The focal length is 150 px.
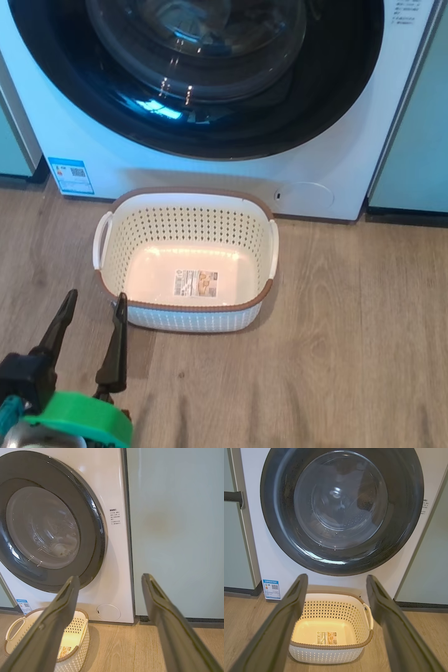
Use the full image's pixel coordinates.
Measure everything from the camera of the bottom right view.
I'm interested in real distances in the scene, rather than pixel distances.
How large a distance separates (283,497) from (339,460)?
0.675ft

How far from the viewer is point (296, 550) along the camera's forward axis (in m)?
0.554

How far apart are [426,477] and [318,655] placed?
641 millimetres

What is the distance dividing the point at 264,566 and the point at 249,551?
0.084 meters

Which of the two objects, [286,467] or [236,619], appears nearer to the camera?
[286,467]

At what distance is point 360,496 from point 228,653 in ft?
2.344

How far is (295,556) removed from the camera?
0.564 m

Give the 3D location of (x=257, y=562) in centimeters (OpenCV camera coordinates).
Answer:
(-33.0, 1.1, 64.5)

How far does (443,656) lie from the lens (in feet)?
2.037

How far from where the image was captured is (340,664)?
1.821 ft

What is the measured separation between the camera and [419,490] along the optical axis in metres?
0.434

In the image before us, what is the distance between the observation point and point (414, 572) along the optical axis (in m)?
0.650

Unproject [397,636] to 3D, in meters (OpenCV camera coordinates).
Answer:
(0.025, 0.031, 0.064)

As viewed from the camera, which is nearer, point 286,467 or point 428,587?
point 286,467

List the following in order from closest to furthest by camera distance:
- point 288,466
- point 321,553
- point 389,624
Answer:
point 389,624 < point 288,466 < point 321,553

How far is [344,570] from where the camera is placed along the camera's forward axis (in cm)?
58.0

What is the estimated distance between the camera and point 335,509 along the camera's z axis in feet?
1.728
